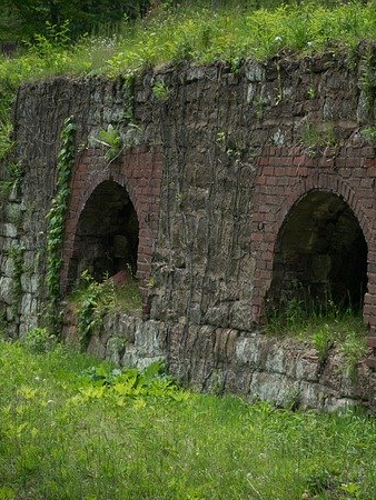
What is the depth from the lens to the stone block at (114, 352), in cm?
1114.5
